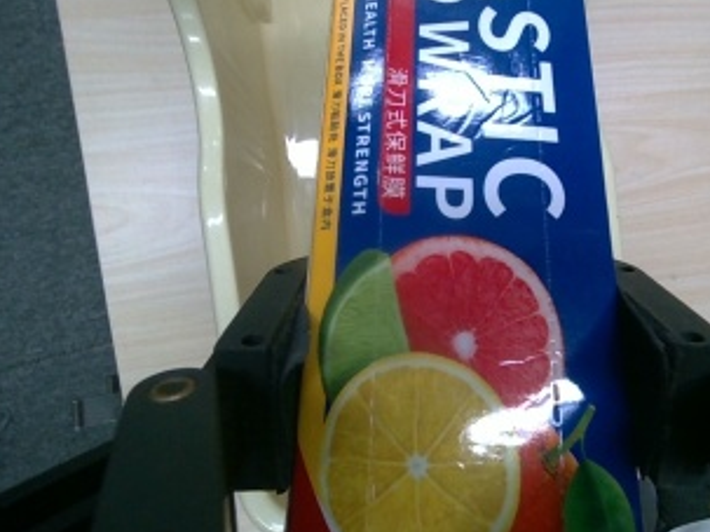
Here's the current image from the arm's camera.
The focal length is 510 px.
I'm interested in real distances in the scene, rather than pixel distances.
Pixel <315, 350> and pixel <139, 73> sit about 32.0 cm from each other.
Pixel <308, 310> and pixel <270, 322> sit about 1.0 cm from each other.
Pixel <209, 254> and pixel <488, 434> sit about 14.7 cm from each other.
